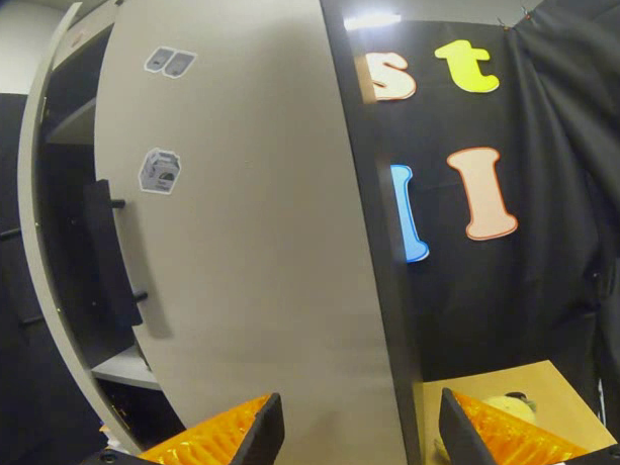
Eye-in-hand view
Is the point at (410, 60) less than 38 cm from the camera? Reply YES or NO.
NO
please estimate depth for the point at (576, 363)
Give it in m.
Roughly 0.606 m from the viewpoint.
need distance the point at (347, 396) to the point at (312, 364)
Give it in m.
Best guess: 0.046 m.
